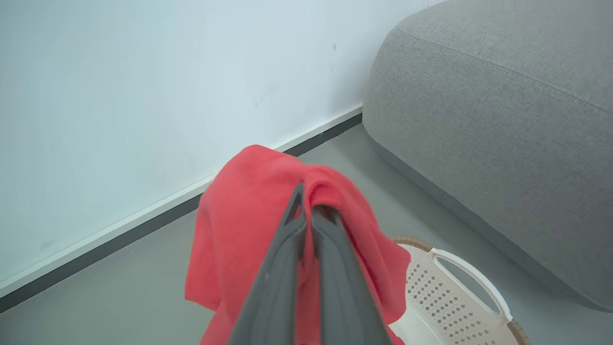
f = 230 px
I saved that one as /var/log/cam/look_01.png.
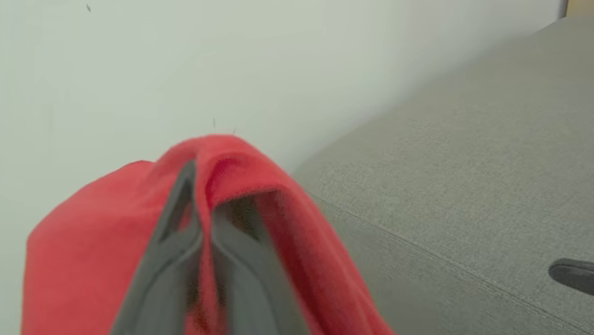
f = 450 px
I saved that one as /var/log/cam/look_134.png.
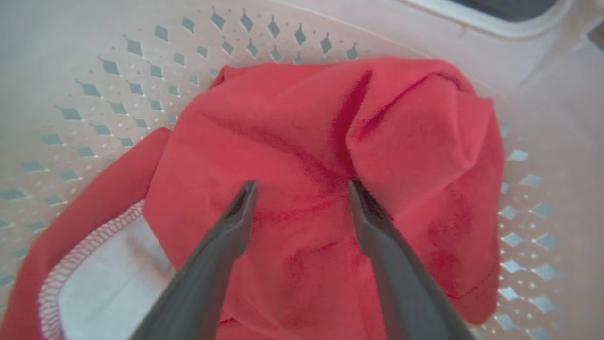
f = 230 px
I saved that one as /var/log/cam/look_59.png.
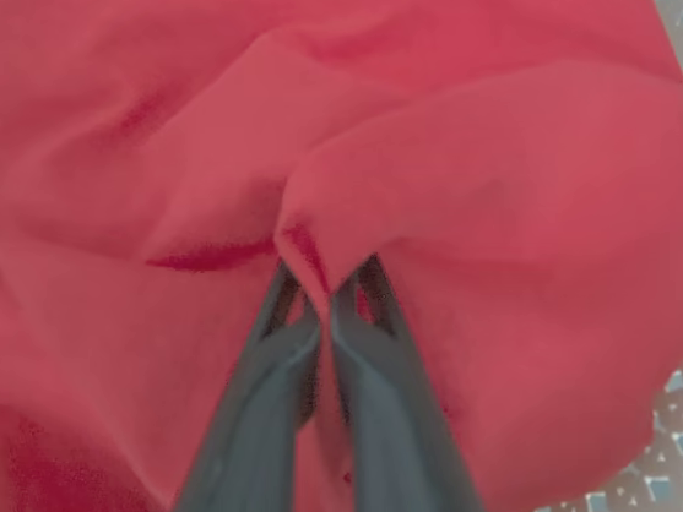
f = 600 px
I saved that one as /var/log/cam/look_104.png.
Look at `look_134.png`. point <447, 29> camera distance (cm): 110.0
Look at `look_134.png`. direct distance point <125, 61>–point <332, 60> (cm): 41.7
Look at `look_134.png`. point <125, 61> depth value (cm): 55.1
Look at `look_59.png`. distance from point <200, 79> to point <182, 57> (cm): 1.4
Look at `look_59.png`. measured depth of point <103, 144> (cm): 11.1
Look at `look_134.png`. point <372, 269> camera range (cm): 54.7
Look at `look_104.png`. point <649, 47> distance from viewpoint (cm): 15.8
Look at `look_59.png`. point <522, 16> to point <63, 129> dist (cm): 18.2
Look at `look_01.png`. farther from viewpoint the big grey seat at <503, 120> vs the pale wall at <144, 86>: pale wall
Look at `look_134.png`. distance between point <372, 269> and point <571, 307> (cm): 18.7
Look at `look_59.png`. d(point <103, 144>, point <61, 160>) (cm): 2.0
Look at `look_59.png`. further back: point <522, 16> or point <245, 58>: point <245, 58>
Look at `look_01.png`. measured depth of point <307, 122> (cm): 61.3
